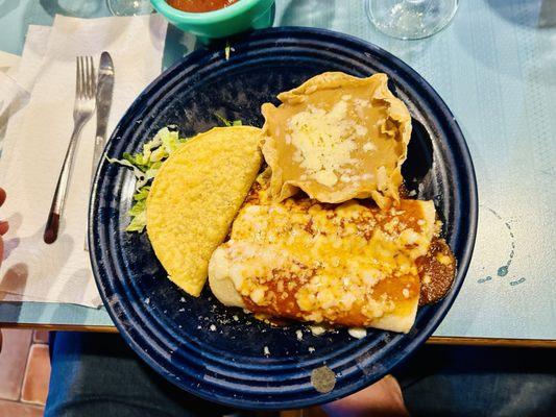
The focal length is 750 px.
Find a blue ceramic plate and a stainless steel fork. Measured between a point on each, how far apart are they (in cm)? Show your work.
Blue ceramic plate: at (217, 328), depth ≈ 59.0 cm
Stainless steel fork: at (78, 121), depth ≈ 65.7 cm
Offset across the image ≈ 21.2 cm
Depth offset = 65.7 − 59.0 = 6.7 cm
Straight-line distance = √(offset across the image² + depth offset²) = √(21.2² + 6.7²) = 22.2 cm
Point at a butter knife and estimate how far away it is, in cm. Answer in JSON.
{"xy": [101, 114], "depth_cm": 65.7}
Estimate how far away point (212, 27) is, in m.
0.59
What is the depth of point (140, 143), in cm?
62.3
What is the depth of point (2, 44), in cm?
71.1
